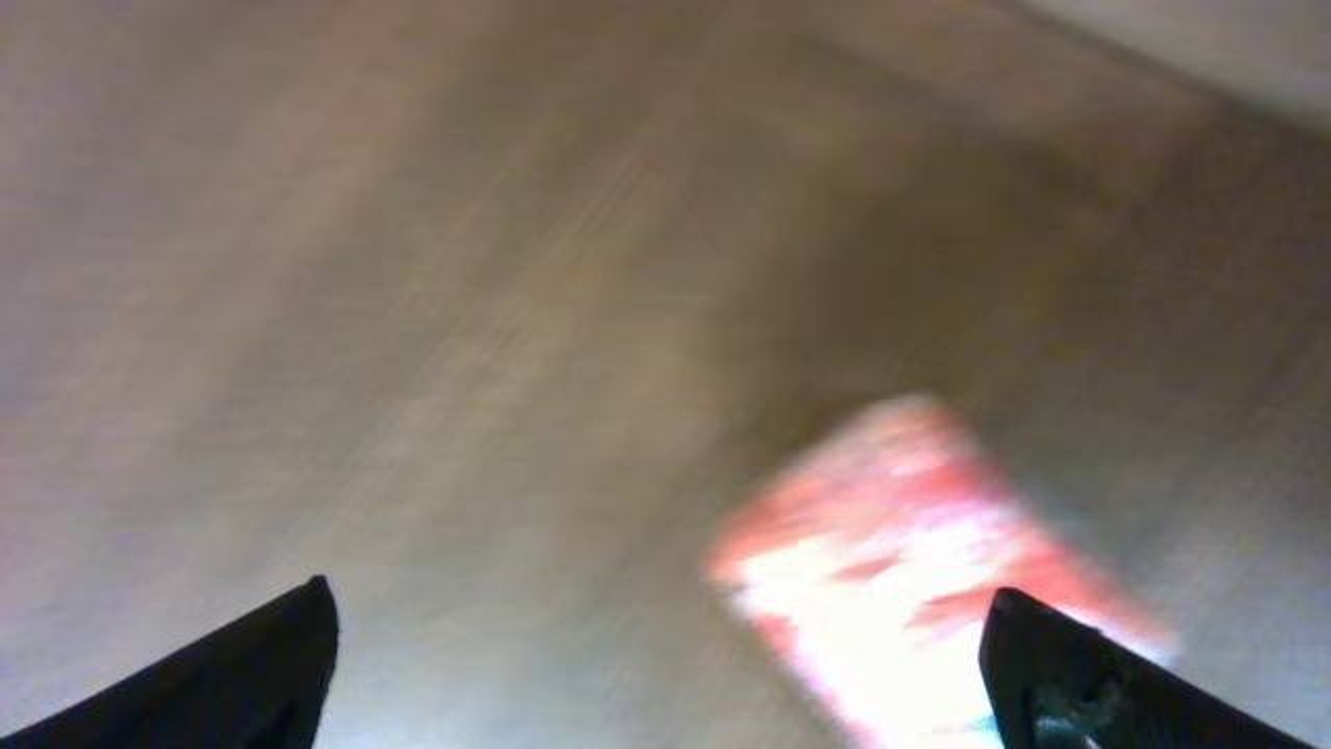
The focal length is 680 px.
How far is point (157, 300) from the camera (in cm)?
22.6
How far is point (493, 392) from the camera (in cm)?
19.5
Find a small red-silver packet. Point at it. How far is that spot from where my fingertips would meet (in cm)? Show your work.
Where the fingertips would meet: at (657, 621), depth ≈ 9.5 cm
Small red-silver packet: at (866, 604), depth ≈ 16.4 cm
Forward = object depth - fingertip depth = 16.4 - 9.5 = 6.9 cm
Right of the fingertips ≈ 5.1 cm
Down from the fingertips ≈ 2.1 cm
Straight-line distance = √(forward² + right² + down²) = √(6.9² + 5.1² + 2.1²) = 8.8 cm
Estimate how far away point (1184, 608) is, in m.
0.15
